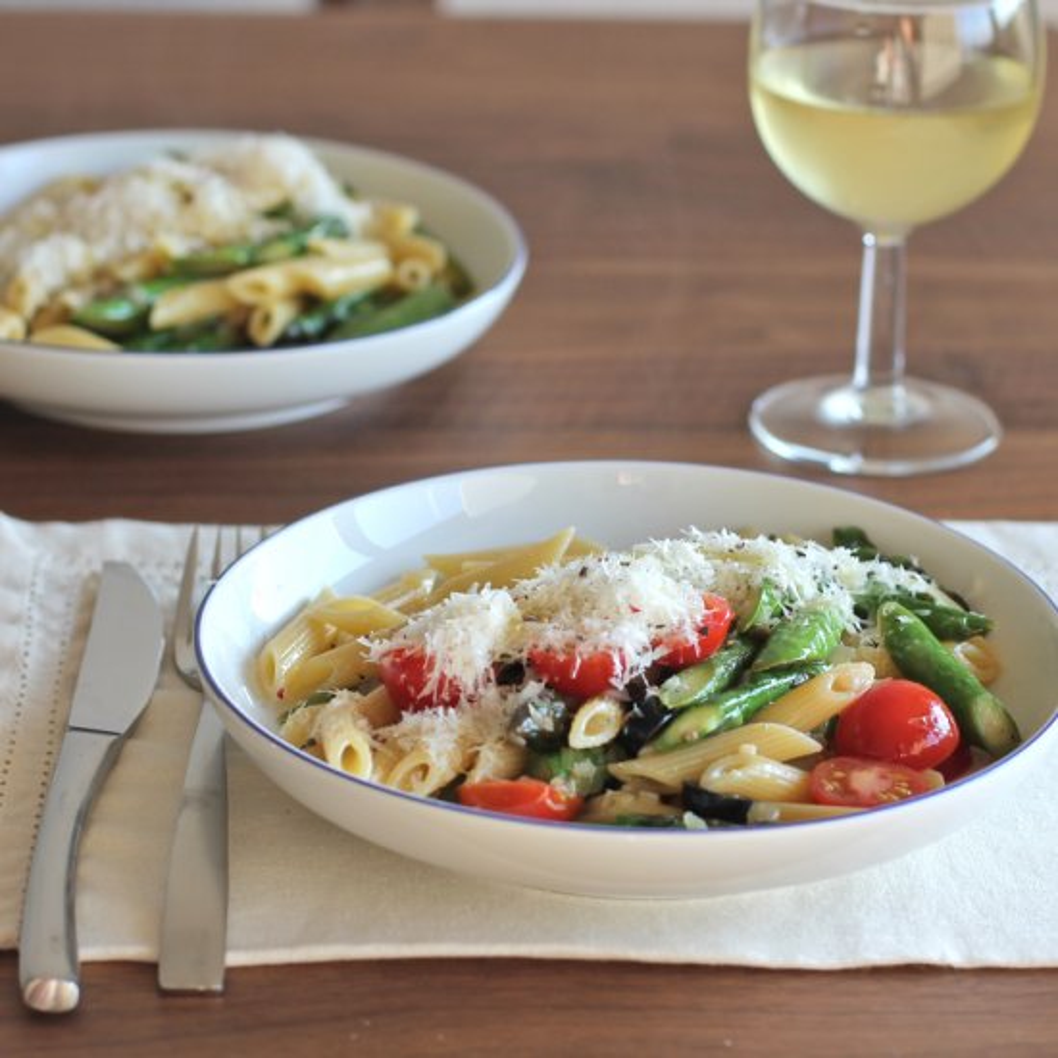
further back: the table knife or the point at column 935, row 449	The point at column 935, row 449.
distance camera to the metal fork	75 cm.
estimated 3D distance, the halved cherry tomato at column 522, row 799 to the metal fork at column 197, row 805	9 cm.
